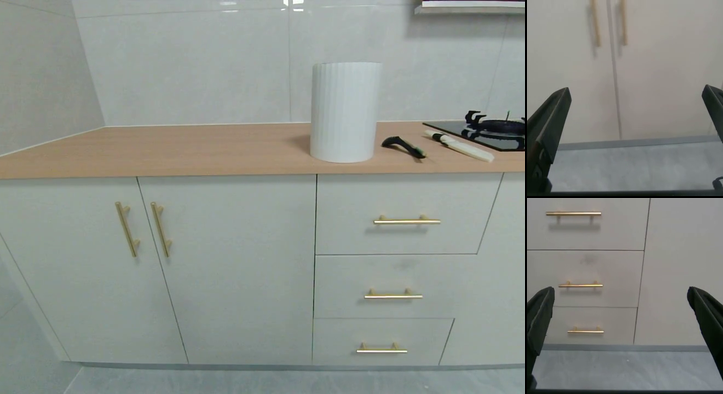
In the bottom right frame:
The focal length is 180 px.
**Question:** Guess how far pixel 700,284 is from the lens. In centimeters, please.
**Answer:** 61.4 cm

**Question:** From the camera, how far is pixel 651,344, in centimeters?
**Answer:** 80.5 cm

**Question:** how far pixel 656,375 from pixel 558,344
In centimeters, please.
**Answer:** 44.0 cm

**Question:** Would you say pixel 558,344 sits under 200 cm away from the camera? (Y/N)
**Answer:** Y

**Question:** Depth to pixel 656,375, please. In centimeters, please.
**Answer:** 74.3 cm

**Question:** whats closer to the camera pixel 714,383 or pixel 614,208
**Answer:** Pixel 614,208

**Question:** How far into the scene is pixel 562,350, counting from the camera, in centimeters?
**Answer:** 78.1 cm

